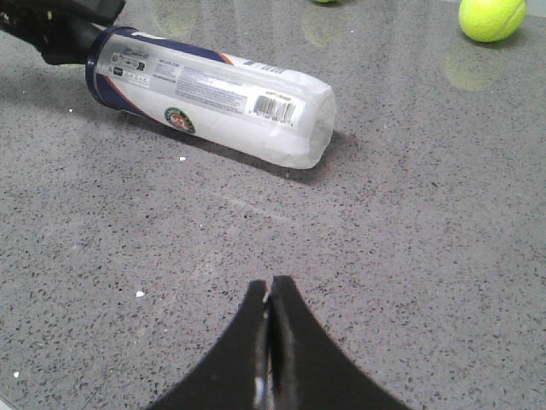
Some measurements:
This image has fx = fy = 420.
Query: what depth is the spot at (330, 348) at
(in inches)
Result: It's 3.1 inches away.
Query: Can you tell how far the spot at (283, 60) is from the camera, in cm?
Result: I'd say 47.8 centimetres.
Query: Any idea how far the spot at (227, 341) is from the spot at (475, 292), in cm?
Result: roughly 23.6 centimetres
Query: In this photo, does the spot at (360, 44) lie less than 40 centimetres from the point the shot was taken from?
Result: No
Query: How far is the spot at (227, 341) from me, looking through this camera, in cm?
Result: The camera is 8.1 centimetres from the spot at (227, 341).
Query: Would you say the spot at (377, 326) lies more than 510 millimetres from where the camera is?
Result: No
